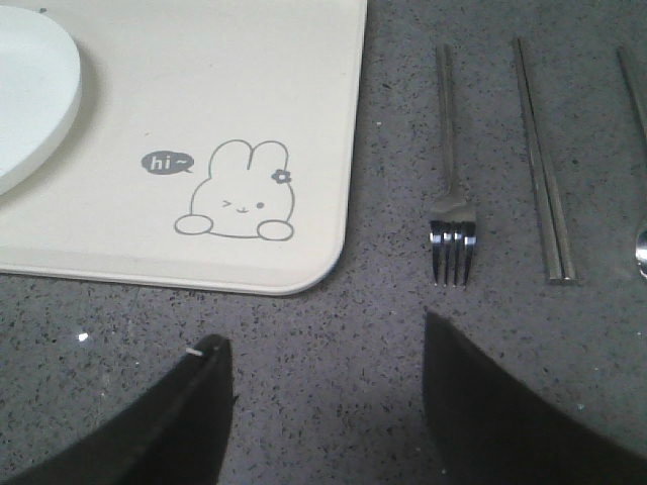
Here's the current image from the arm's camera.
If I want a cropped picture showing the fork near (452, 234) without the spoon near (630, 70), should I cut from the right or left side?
right
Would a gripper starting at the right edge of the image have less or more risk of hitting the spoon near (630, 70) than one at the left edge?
more
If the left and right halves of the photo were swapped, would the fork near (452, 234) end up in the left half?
yes
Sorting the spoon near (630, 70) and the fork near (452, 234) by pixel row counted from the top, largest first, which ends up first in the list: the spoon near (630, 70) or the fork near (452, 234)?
the fork
